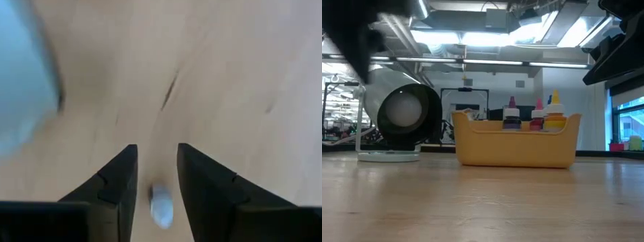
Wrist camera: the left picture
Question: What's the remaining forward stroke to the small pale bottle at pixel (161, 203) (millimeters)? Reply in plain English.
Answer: About 80 mm.

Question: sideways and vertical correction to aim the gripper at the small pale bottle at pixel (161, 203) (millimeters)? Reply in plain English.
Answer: Go 20 mm to the right and 99 mm down.

